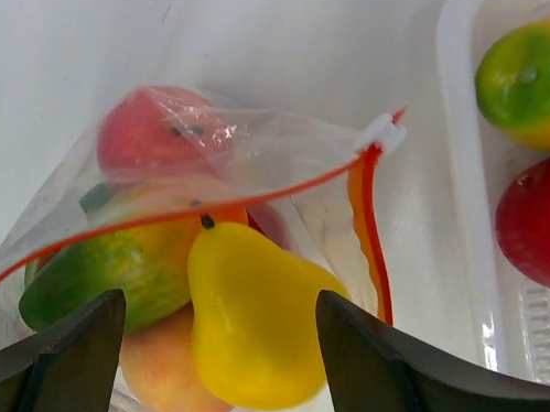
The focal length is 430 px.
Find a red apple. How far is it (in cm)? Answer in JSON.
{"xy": [534, 212], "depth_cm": 22.4}
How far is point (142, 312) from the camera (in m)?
0.206
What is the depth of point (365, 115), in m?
0.299
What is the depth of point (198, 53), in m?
0.327
